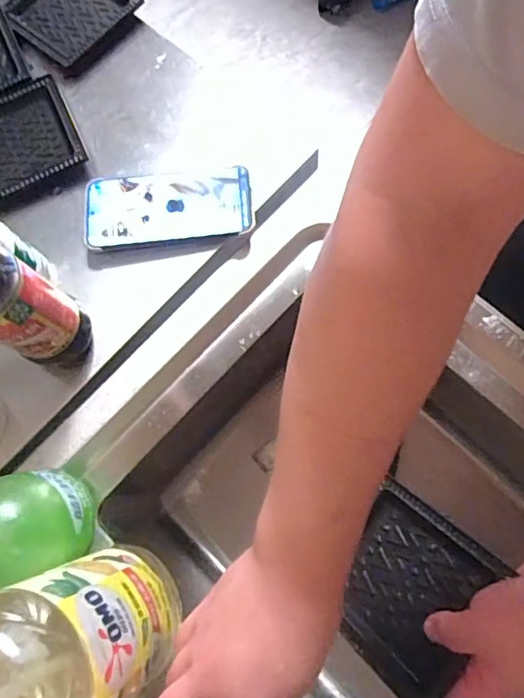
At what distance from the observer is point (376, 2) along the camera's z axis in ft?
5.47

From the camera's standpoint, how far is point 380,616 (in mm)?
455

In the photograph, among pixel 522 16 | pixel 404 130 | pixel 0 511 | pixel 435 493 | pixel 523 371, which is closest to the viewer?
pixel 522 16

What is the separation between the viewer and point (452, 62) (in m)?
0.19

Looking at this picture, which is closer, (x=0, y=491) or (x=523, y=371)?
(x=0, y=491)

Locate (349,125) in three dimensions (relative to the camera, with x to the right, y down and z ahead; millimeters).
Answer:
(282, -719, 1633)

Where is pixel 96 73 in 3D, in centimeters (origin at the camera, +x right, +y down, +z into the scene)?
(-19.5, -32.5, 60.9)

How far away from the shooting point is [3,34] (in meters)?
0.62

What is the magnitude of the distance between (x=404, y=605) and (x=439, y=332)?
276mm

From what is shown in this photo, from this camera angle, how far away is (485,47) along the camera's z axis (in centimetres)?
17.9

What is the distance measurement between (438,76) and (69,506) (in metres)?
0.41

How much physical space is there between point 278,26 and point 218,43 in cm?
21.9

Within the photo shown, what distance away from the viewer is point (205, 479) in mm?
690

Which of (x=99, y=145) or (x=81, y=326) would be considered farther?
(x=99, y=145)

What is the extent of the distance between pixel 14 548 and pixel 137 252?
28.2cm

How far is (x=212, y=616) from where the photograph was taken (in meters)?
0.36

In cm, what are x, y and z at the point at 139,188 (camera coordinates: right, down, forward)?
(-12.6, -16.8, 54.6)

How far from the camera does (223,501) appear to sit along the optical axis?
688 millimetres

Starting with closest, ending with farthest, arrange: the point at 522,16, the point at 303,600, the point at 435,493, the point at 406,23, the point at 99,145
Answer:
the point at 522,16
the point at 303,600
the point at 99,145
the point at 435,493
the point at 406,23

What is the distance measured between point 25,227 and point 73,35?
0.26 m

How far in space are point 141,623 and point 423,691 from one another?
21.3 centimetres

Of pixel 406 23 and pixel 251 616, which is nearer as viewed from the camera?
pixel 251 616

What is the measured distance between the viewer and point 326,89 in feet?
5.44
